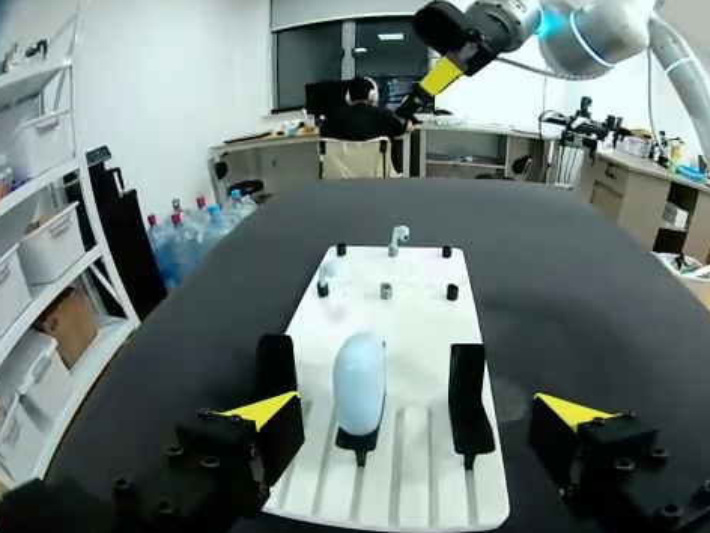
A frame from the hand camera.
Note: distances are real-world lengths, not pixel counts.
From point 623,240 to point 459,369 it is 16.8in.
For point 459,369 versus point 248,51, closer to the camera is point 459,369.
The z-distance from the camera to point 191,57 is 74.5in.
